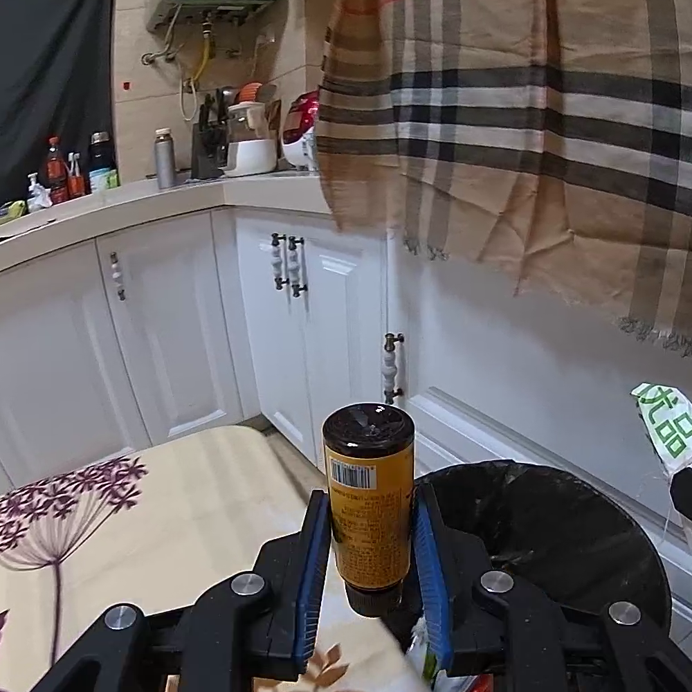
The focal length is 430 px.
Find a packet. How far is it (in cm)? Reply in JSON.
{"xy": [680, 435], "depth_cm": 14.2}
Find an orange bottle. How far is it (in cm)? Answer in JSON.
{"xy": [369, 494], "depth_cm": 9.8}
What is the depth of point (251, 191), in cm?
78.6
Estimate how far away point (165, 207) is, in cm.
83.0
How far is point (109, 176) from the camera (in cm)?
112.2
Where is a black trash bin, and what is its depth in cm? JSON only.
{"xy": [559, 529], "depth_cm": 38.5}
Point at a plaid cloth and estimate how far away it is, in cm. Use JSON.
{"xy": [642, 141], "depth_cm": 22.3}
